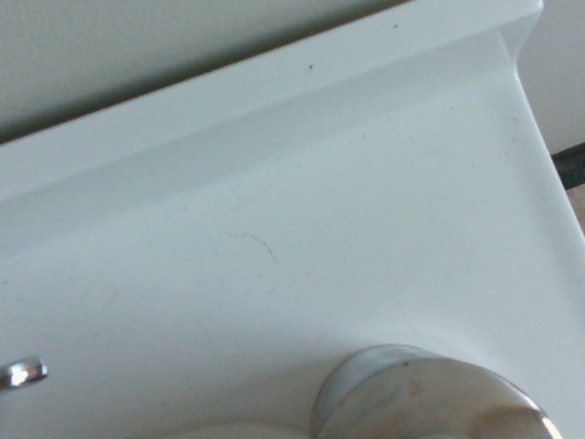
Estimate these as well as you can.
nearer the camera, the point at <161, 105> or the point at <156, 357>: the point at <161, 105>
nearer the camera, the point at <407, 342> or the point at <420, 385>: the point at <420, 385>
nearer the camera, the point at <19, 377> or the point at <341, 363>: the point at <19, 377>
